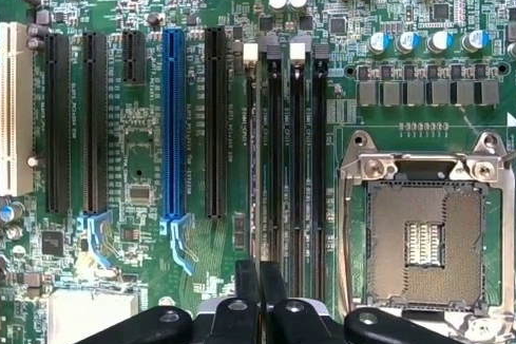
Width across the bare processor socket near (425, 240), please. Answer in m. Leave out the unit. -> 0.05
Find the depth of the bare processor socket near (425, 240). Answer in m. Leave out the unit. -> 0.19
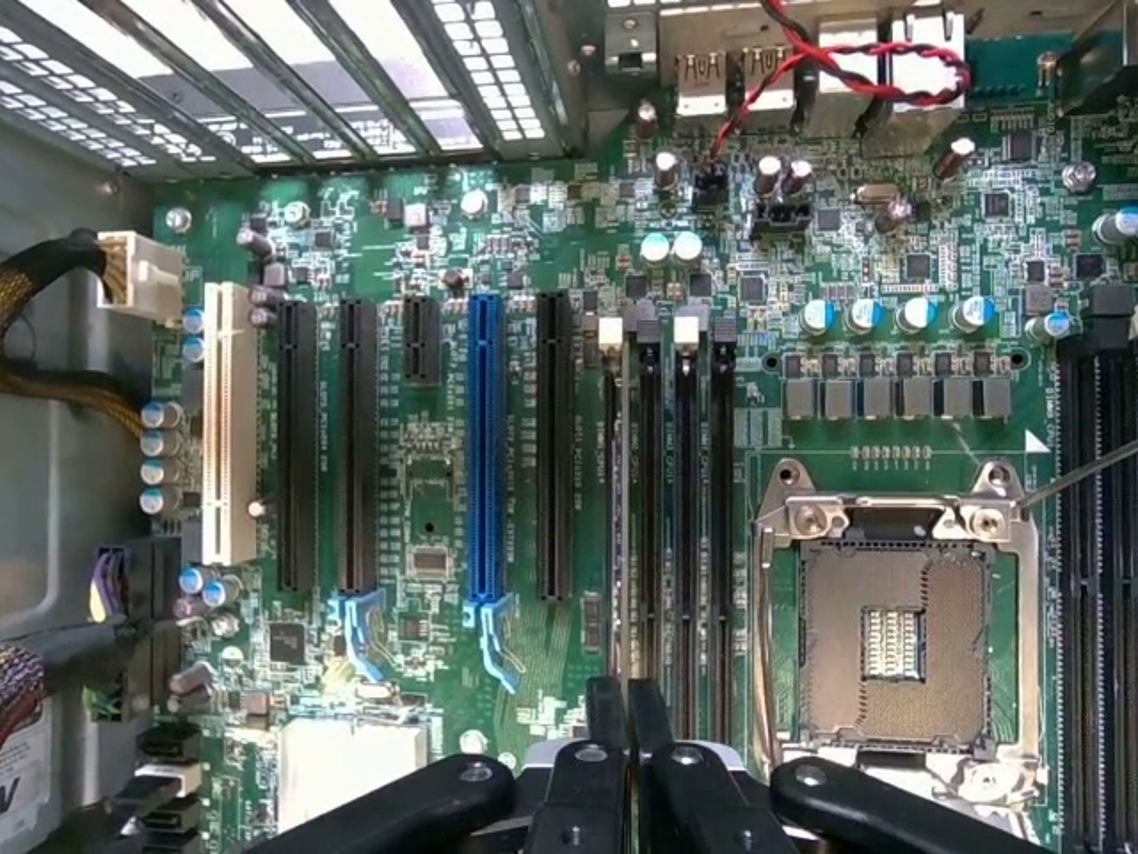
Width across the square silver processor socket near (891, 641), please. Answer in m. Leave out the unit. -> 0.05
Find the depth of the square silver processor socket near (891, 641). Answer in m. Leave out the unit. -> 0.20
